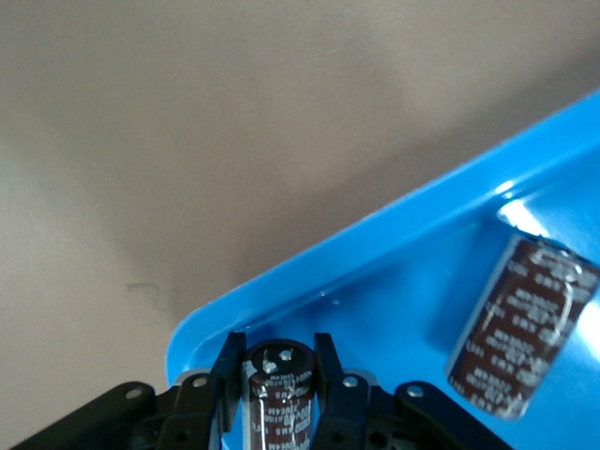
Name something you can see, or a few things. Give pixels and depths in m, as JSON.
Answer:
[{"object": "electrolytic capacitor", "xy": [278, 394], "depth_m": 0.125}]

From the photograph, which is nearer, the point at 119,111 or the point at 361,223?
the point at 361,223

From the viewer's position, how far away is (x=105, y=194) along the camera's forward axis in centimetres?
18.4

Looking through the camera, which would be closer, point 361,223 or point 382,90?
point 361,223

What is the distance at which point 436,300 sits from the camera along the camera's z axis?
14.6cm

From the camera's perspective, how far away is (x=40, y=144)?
0.188 metres

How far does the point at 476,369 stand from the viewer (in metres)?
0.123

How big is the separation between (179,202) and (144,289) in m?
0.052

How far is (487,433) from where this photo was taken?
0.093 m

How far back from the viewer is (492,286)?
12.3cm

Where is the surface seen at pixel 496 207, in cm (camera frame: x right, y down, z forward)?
(7.0, -0.8, 13.1)

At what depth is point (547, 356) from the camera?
11.4 cm

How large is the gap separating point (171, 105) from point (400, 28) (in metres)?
0.103

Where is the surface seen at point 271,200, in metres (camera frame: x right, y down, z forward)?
(-0.014, -0.013, 0.161)

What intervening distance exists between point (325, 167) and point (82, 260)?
0.143 metres

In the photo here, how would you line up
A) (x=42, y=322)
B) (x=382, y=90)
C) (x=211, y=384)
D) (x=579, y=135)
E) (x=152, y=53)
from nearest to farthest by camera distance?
(x=579, y=135), (x=211, y=384), (x=382, y=90), (x=152, y=53), (x=42, y=322)

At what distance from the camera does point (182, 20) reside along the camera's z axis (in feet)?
0.512

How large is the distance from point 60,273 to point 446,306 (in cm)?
20.2
